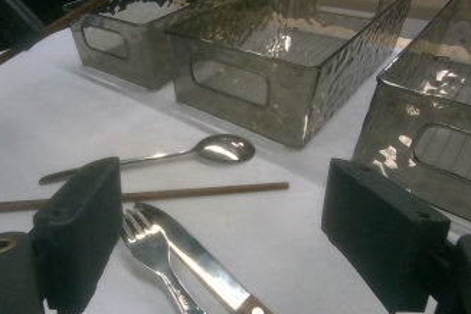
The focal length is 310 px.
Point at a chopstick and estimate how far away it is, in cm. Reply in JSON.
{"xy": [25, 205], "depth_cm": 24.3}
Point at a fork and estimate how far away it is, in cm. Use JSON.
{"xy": [144, 238], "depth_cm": 19.5}
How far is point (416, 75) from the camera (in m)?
0.30
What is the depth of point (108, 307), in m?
0.18
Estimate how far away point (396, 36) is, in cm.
37.1
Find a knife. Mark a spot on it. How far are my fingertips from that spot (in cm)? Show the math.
Where the fingertips would meet: pixel (218, 179), depth ≈ 11.2 cm
Knife: pixel (199, 259), depth ≈ 19.5 cm
Ahead = object depth - fingertip depth = 19.5 - 11.2 = 8.3 cm
Right of the fingertips ≈ -0.5 cm
Down from the fingertips ≈ 5.6 cm
Distance = √(ahead² + right² + down²) = √(8.3² + (-0.5)² + 5.6²) = 10.0 cm
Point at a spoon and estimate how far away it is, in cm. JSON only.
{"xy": [222, 147], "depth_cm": 28.0}
